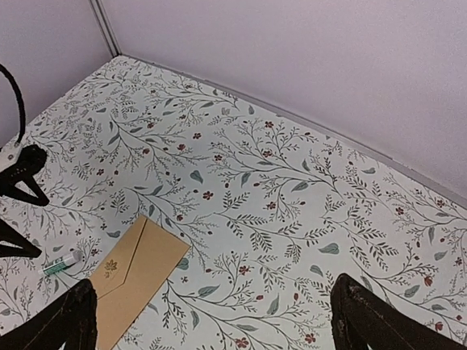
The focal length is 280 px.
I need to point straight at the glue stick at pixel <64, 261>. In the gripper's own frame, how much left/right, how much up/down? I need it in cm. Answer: left 25.6 centimetres, then down 25.9 centimetres
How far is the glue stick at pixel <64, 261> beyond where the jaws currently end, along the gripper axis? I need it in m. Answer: 0.234 metres
